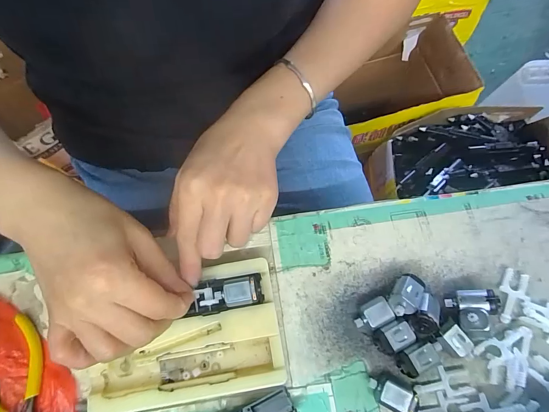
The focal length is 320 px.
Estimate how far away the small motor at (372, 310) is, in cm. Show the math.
Edges: (355, 324), (390, 306)
True size ≈ 3.0 cm
Size in the image = √((390 - 355)² + (324 - 306)²) = 39 px
Distance = focal length × true size / size in the image = 320 × 3.0 / 39 = 24.6 cm
